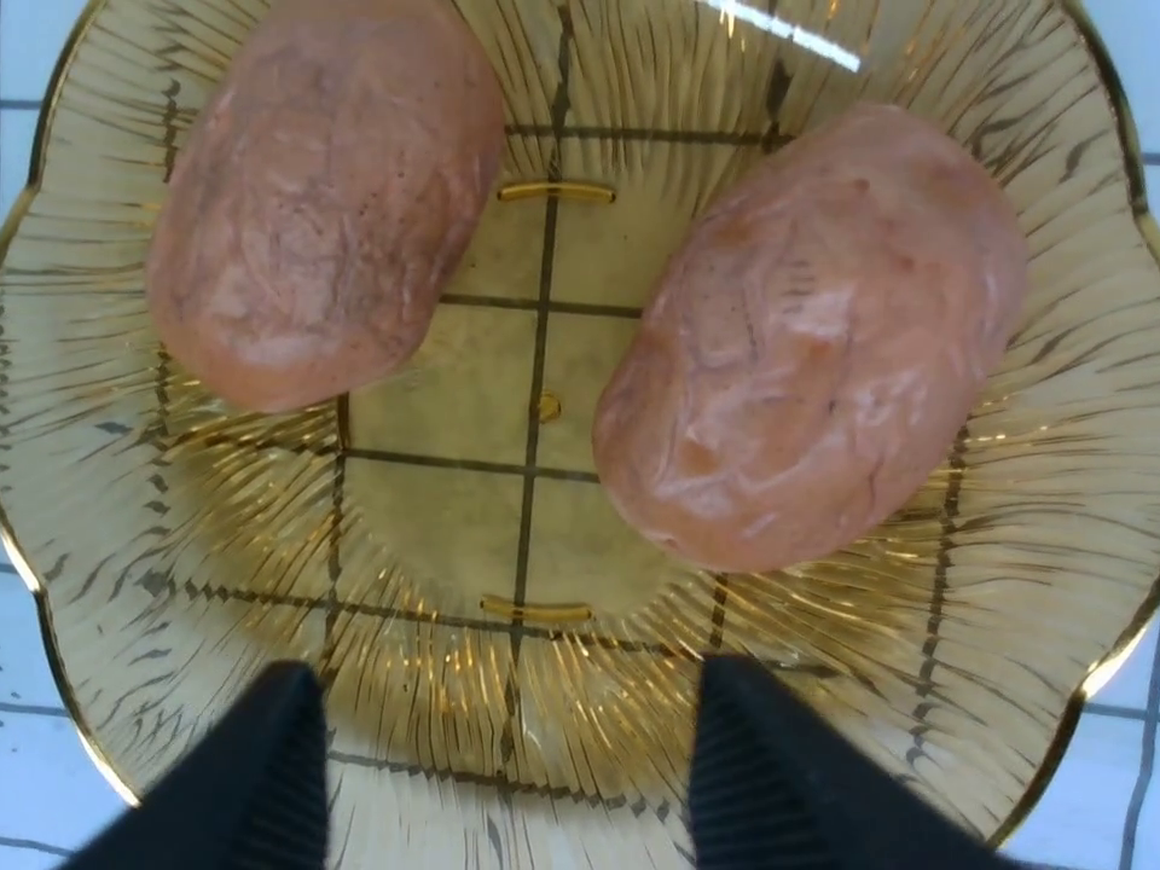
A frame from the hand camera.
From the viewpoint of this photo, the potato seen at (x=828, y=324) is 19 cm away.
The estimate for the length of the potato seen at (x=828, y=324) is 9 cm.
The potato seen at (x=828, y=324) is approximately 6 cm in width.
